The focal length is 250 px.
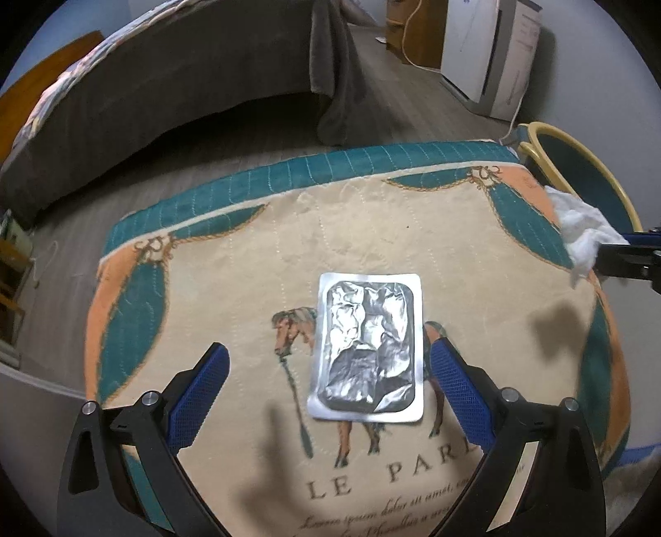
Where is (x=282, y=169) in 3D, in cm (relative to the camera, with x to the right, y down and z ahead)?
(-4.6, -9.6, 22.1)

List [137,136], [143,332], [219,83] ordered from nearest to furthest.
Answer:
[143,332] → [219,83] → [137,136]

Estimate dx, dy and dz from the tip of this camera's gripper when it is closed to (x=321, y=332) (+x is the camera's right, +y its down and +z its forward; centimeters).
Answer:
(-0.6, 0.2, 2.4)

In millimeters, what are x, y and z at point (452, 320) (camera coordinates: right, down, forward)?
(83, 33, 158)

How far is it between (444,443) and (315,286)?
138 mm

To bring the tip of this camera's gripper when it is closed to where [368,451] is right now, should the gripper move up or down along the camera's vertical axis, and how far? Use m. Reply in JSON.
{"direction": "down", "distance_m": 0.072}

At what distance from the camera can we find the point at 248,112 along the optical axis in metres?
0.749

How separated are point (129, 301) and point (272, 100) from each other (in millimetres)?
902

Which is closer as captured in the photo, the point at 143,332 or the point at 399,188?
the point at 143,332

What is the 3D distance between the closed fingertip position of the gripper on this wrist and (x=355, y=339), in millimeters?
22

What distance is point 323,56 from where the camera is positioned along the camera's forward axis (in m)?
0.417

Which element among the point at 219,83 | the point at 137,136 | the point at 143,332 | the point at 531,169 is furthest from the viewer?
the point at 137,136

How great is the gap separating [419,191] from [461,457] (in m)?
0.210

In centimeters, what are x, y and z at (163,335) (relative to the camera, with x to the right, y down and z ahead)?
(-13.0, 4.8, 16.2)

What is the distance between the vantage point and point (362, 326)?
0.494 feet

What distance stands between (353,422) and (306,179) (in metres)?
0.192

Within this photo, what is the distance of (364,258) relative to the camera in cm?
18.4

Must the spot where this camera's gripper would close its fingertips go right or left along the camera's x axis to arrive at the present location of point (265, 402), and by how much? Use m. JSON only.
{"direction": "left", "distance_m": 0.041}

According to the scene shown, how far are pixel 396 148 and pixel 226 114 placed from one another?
2.761 ft

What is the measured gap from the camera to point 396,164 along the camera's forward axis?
0.710ft

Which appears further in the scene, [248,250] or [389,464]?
[248,250]

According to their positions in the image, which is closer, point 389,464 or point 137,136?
point 389,464

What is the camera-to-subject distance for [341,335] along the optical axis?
149mm

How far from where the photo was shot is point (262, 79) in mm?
478

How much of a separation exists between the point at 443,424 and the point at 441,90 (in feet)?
4.091

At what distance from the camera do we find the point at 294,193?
0.209 metres

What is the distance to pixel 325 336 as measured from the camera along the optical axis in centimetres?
15.2
